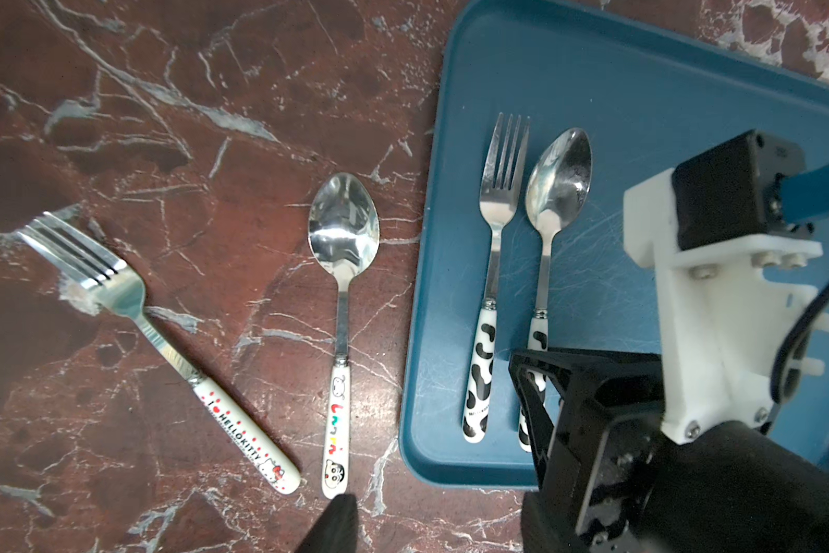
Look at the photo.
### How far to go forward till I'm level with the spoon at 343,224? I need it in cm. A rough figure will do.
Approximately 11 cm.

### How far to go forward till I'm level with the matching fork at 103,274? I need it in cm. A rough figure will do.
Approximately 10 cm.

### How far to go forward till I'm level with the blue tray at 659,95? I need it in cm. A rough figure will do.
Approximately 18 cm.

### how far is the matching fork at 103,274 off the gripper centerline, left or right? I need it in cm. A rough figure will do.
17 cm to the left.

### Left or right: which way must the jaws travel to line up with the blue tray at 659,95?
Right.

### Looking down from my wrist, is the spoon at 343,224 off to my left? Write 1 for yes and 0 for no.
1

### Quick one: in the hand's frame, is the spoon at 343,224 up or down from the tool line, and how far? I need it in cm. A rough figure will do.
4 cm up.

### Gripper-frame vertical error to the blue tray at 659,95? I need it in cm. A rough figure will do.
10 cm up.

